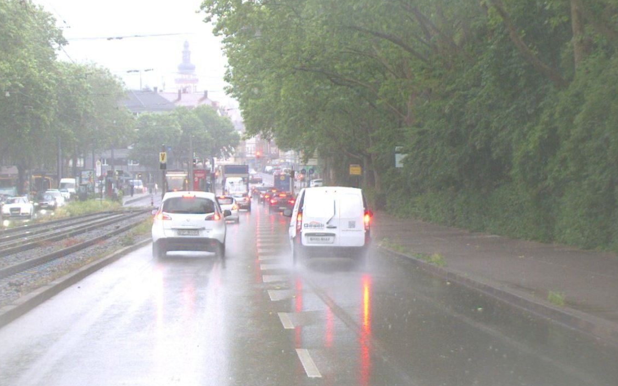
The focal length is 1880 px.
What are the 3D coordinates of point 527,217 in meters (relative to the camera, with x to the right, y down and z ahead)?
(6.95, 0.78, 60.38)

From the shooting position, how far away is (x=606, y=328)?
839 inches

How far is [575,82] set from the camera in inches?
1964

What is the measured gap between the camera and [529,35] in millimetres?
58437

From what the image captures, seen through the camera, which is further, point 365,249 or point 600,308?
point 365,249

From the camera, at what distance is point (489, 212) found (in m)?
69.2

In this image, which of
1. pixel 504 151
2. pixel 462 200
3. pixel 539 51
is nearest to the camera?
pixel 539 51

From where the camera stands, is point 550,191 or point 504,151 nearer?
point 550,191

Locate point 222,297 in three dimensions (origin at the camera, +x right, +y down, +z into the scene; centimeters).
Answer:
(-209, 249, 4525)

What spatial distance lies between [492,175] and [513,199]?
323 cm

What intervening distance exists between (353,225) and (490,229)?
2119cm

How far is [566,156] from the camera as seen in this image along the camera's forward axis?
49.2 meters

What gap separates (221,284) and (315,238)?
16.6 ft

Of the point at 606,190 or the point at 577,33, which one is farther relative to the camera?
the point at 577,33

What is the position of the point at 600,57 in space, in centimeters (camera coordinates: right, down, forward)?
(740, -341, 4815)

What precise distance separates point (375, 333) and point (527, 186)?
20.3m

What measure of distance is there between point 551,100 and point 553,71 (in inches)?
64.0

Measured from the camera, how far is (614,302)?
2325cm

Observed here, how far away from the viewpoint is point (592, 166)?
46201mm

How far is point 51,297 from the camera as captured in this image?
25.5m

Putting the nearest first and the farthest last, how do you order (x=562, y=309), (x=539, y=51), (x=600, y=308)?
1. (x=600, y=308)
2. (x=562, y=309)
3. (x=539, y=51)

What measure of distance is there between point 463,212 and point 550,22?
26.9 m

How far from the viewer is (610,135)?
1769 inches
